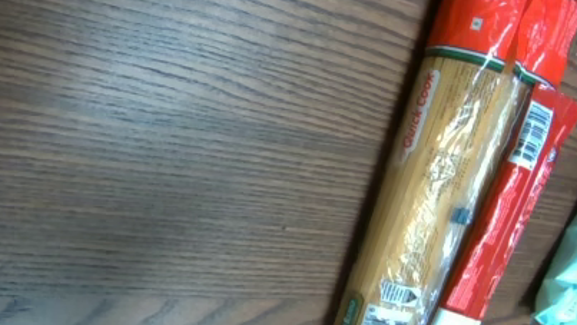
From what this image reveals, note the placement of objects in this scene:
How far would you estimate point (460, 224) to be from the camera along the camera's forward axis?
0.250 meters

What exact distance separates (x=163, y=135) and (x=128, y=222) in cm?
4.3

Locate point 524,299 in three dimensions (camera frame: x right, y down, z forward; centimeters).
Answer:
(16.7, 9.8, 33.9)

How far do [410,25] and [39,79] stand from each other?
7.22 inches

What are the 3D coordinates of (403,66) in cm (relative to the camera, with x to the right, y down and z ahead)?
(6.0, -5.1, 25.7)

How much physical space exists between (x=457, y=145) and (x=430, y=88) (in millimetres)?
32

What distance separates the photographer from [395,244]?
0.245 m

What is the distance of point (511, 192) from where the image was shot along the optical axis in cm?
25.0

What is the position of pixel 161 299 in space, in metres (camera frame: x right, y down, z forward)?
(-0.062, 0.067, 0.218)

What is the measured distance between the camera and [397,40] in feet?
0.829

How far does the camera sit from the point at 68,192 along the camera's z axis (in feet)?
0.627

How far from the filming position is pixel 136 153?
0.202 m

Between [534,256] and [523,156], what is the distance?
121 mm

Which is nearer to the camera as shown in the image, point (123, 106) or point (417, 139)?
point (123, 106)

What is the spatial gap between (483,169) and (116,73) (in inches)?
7.26

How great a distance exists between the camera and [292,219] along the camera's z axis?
0.243 metres

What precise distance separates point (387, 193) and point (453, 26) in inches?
3.52

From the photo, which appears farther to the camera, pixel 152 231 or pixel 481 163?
pixel 481 163

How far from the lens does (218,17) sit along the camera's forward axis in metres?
0.209

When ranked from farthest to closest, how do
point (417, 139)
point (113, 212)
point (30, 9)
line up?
1. point (417, 139)
2. point (113, 212)
3. point (30, 9)

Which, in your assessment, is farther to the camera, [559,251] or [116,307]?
[559,251]

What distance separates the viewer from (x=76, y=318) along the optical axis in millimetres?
201

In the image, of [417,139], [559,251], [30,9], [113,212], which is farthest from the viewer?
[559,251]
